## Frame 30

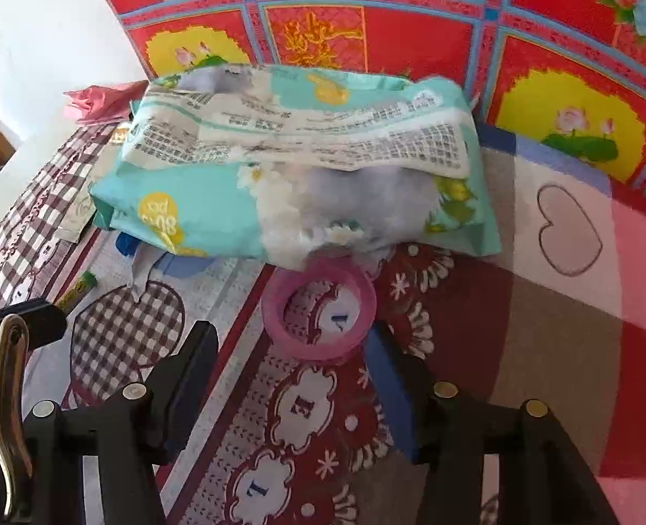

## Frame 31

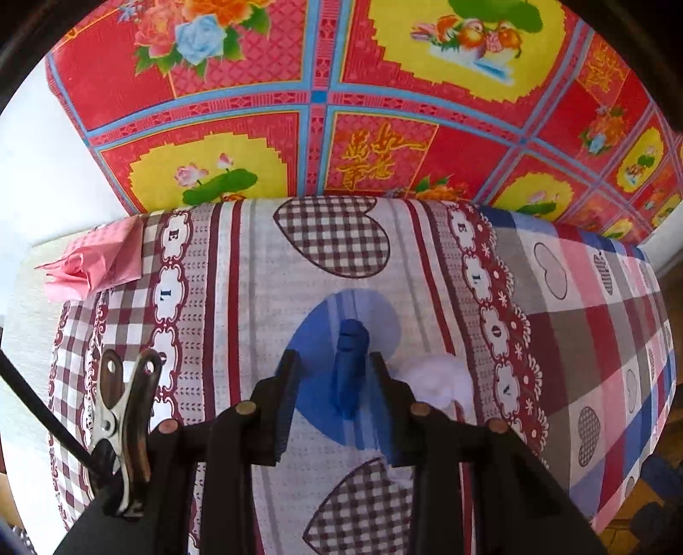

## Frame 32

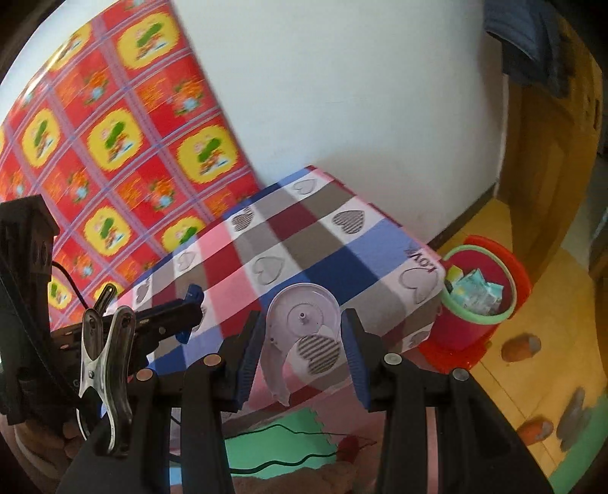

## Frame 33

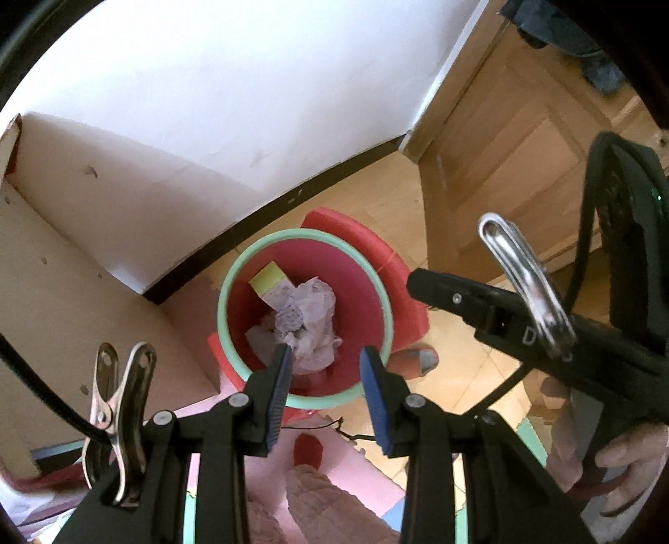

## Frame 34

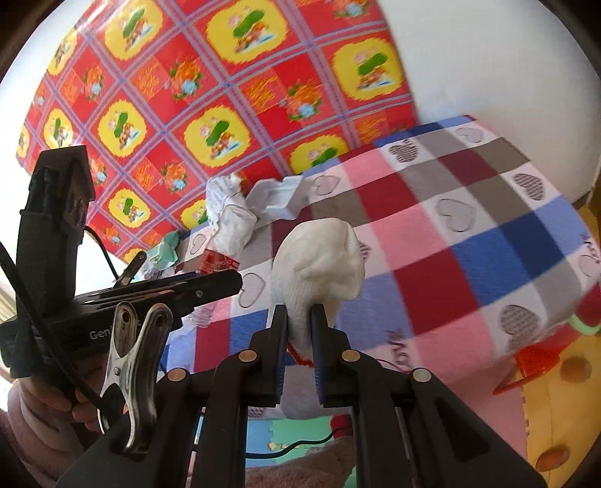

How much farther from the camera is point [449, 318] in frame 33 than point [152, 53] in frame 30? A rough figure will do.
68 centimeters.
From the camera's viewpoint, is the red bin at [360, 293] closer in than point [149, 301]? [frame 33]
Yes.
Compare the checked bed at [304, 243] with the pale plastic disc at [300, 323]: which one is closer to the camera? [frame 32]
The pale plastic disc.
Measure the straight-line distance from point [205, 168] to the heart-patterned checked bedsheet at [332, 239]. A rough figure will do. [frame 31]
9 centimeters.
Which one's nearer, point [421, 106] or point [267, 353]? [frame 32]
Point [267, 353].
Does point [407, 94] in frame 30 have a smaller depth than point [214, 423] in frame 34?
No.
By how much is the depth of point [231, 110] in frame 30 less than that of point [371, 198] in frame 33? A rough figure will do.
85 centimeters.
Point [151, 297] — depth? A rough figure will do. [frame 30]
14 centimeters.
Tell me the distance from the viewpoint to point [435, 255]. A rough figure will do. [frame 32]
26 centimeters.
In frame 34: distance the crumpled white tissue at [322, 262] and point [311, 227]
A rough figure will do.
2 centimeters.
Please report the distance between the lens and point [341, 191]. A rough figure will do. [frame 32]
40 centimeters.
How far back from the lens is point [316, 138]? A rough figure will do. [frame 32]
48 centimeters.
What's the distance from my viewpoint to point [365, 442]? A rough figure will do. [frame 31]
11 centimeters.
